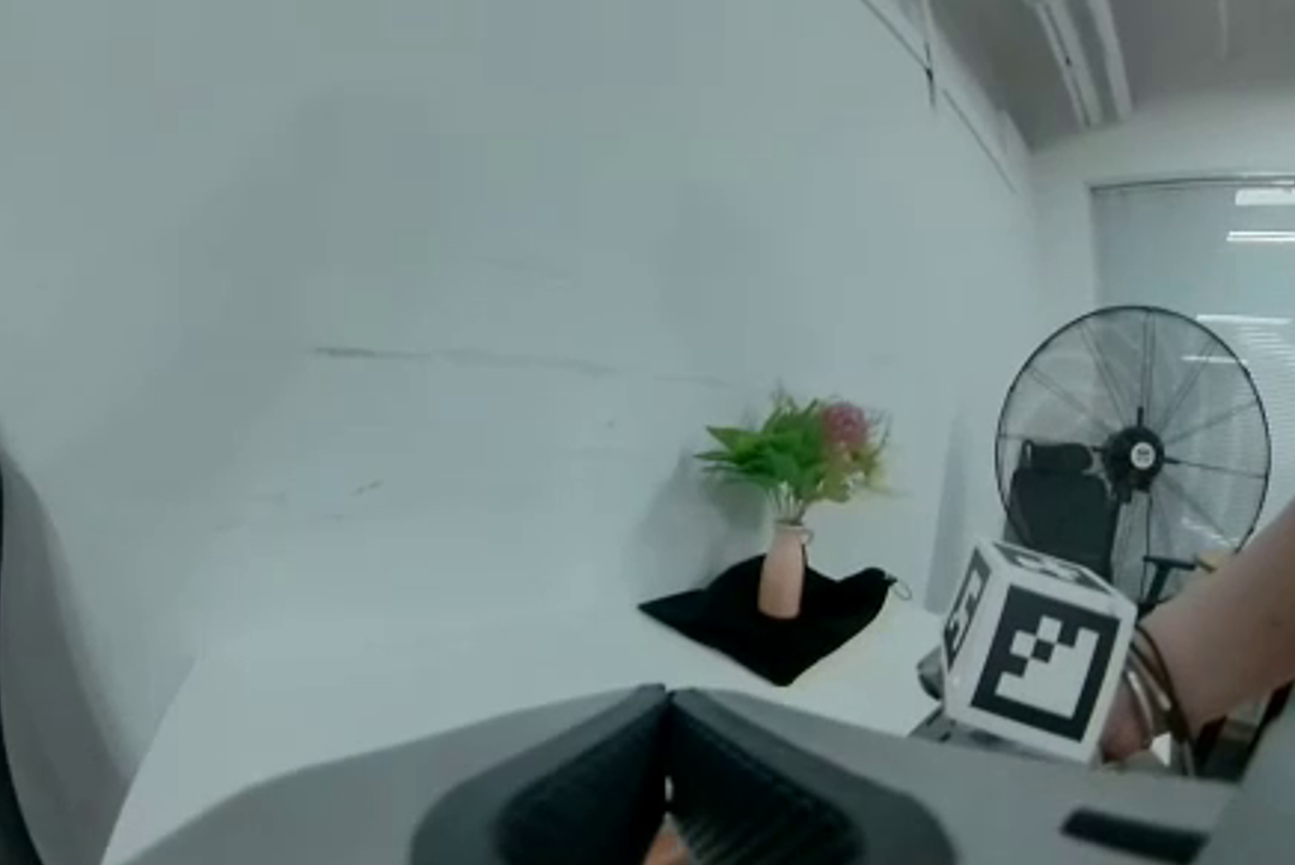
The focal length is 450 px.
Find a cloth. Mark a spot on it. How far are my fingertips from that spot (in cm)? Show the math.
Where the fingertips would meet: pixel (707, 673), depth ≈ 11.0 cm
Cloth: pixel (720, 616), depth ≈ 55.9 cm
Forward = object depth − fingertip depth = 55.9 − 11.0 = 44.9 cm
Right of the fingertips ≈ 4.8 cm
Down from the fingertips ≈ 14.0 cm
Distance = √(forward² + right² + down²) = √(44.9² + 4.8² + 14.0²) = 47.3 cm
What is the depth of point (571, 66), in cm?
44.6
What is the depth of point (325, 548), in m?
0.38
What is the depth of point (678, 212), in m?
0.57
